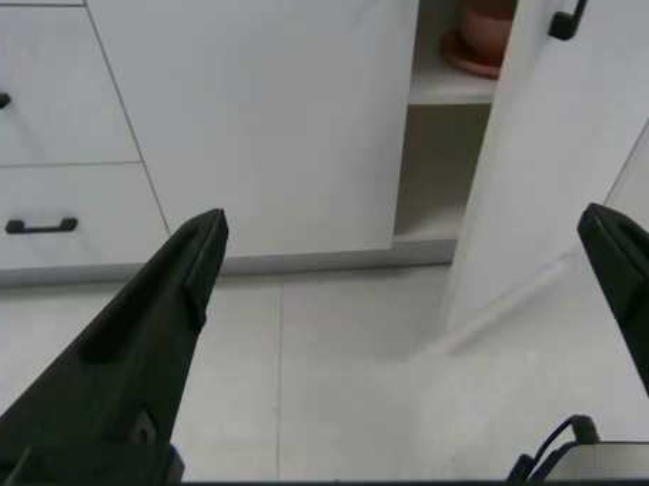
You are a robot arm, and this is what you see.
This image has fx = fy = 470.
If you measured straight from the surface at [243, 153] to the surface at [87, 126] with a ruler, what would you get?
20.4 centimetres

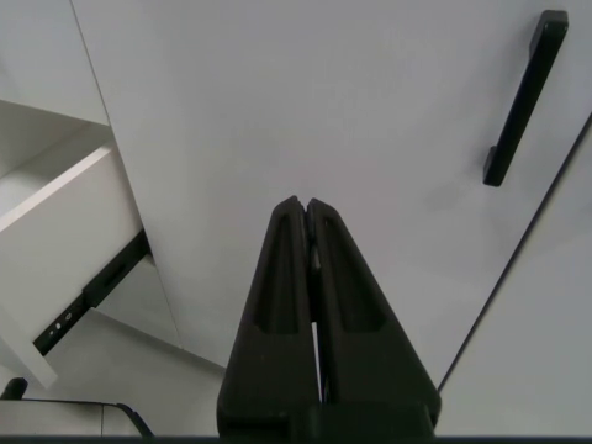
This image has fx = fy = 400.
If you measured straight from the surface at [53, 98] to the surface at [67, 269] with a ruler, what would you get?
18.1 centimetres

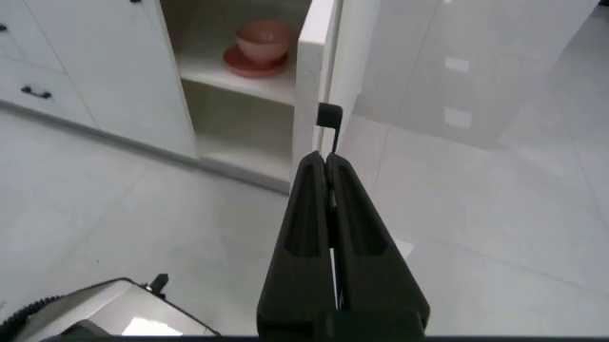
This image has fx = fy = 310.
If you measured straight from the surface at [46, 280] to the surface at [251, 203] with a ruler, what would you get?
57.8 centimetres

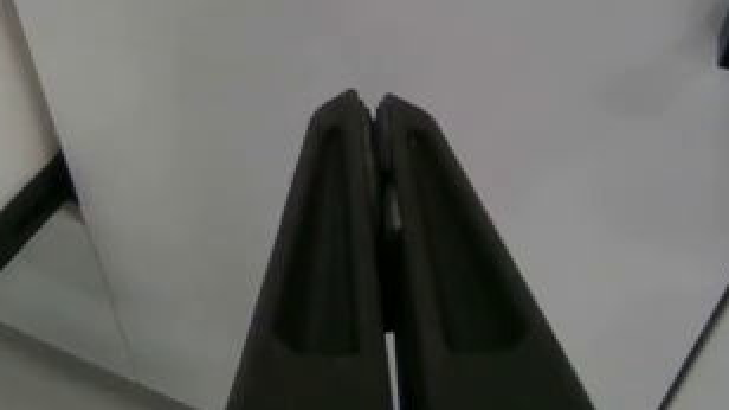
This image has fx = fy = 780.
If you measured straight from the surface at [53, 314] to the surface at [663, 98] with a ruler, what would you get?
54.9 centimetres

